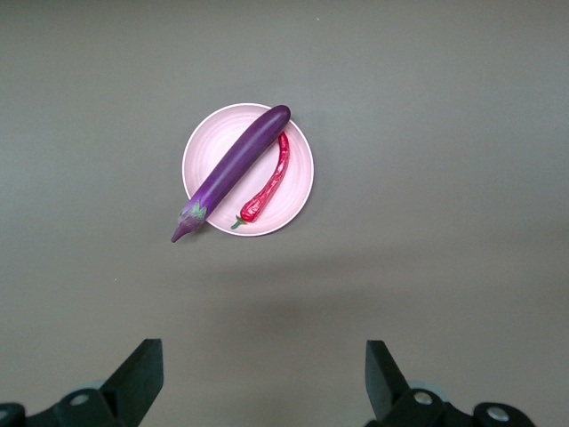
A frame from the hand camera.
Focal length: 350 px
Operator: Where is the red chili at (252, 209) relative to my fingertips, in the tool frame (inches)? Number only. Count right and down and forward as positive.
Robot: [-1.7, -1.7, 14.1]
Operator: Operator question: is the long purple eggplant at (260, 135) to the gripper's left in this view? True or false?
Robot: true
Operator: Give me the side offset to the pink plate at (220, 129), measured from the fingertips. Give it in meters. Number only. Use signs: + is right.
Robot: -0.093
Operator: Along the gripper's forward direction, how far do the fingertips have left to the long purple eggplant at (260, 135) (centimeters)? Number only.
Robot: 31.9
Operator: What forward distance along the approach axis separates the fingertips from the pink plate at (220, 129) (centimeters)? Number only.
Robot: 37.5
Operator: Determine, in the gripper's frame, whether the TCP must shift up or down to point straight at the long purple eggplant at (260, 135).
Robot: up
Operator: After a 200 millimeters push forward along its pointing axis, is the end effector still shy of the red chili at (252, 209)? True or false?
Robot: true
